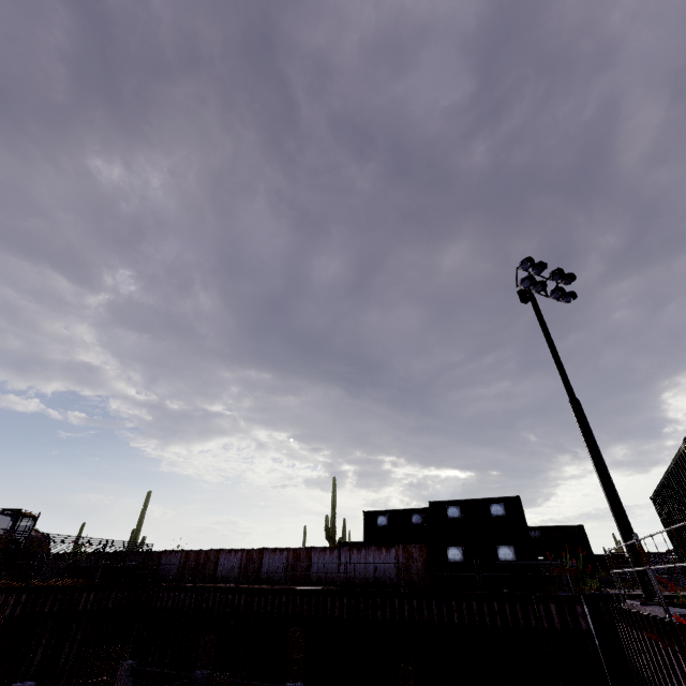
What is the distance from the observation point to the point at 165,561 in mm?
28109

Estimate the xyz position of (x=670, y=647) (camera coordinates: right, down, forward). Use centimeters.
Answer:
(577, 538, 605)

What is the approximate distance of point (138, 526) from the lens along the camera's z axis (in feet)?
136

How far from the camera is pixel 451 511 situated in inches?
945

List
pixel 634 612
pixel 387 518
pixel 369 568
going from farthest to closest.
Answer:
pixel 387 518 > pixel 369 568 > pixel 634 612

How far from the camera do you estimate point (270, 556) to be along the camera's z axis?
81.6 feet

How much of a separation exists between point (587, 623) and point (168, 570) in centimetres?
2834

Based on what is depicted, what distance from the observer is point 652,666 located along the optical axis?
727 centimetres

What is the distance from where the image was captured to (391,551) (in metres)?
22.0

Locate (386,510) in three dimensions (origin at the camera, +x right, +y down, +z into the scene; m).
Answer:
(3.56, 13.74, 28.09)

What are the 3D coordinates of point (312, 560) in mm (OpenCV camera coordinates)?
(-2103, 14940, 23609)

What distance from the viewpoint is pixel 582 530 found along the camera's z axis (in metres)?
33.9

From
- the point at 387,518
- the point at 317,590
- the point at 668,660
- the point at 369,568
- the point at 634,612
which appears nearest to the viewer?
the point at 668,660

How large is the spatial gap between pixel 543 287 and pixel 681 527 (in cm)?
886

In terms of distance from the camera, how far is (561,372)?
41.4ft

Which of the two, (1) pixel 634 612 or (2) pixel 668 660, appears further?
(1) pixel 634 612

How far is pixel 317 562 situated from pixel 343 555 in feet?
6.35

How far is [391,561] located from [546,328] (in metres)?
17.2

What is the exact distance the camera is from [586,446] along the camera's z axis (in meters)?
11.1

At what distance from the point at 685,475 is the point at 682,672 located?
3.27 m

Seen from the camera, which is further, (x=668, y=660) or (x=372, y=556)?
(x=372, y=556)

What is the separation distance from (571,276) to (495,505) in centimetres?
1624

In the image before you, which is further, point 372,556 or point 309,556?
point 309,556
